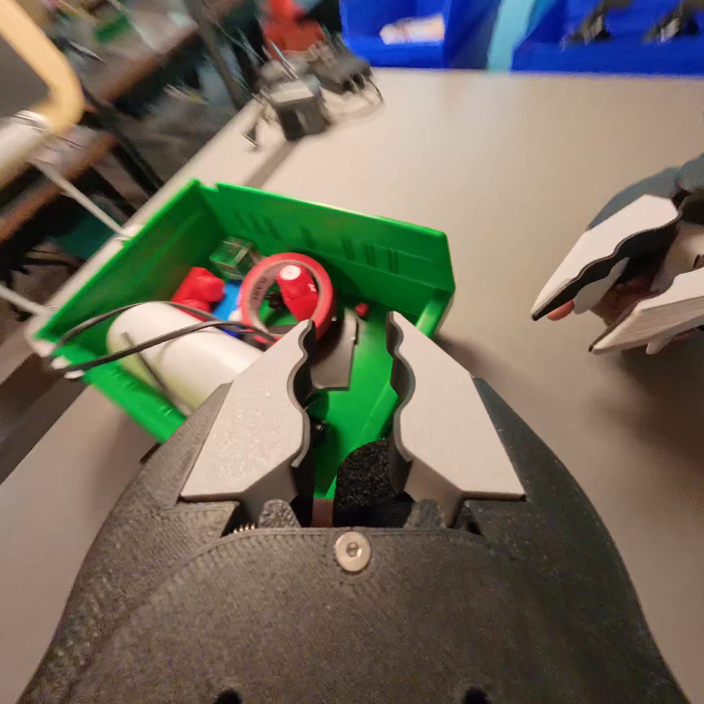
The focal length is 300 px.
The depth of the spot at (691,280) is 13.7 centimeters.
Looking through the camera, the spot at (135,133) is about 262.3 centimeters away.
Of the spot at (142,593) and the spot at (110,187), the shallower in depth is the spot at (142,593).
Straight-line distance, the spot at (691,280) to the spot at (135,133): 376.1 centimeters.
